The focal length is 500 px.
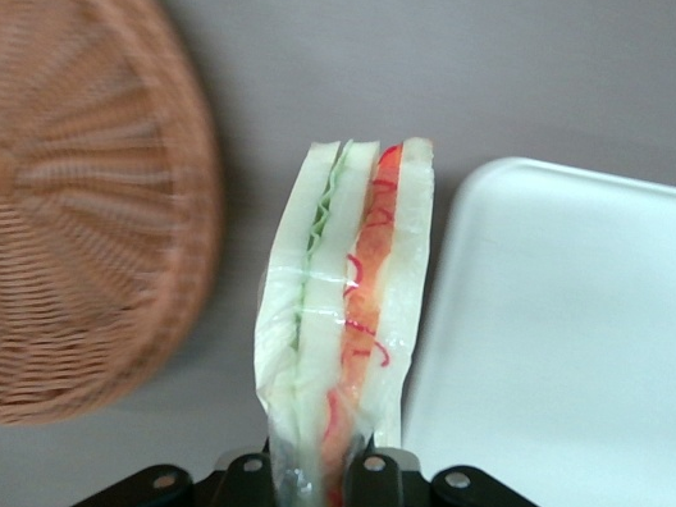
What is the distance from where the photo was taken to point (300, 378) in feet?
0.41

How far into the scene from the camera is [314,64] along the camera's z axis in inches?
10.92

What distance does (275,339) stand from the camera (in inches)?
5.03

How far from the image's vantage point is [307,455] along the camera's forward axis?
0.12 metres

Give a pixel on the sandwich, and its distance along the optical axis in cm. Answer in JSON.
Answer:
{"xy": [347, 300], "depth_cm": 13.0}

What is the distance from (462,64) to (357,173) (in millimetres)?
154

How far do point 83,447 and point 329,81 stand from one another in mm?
313

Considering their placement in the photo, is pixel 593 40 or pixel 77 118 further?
pixel 77 118

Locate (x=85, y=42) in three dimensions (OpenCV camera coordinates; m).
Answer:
(-0.134, -0.112, 0.273)

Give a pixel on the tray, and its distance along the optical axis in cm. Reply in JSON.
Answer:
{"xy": [593, 362], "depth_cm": 30.6}

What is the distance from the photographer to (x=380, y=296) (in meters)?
0.13

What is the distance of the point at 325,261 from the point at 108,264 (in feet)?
0.72

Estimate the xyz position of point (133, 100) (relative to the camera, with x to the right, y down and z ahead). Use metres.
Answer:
(-0.111, -0.083, 0.278)

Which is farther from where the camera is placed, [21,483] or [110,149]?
[21,483]

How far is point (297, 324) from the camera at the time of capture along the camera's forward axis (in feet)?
0.42

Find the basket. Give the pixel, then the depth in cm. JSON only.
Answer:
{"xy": [69, 197], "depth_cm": 29.7}

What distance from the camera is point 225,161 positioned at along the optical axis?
297mm

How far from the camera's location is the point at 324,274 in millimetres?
133

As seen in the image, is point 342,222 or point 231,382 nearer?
point 342,222

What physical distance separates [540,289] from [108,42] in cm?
28.0
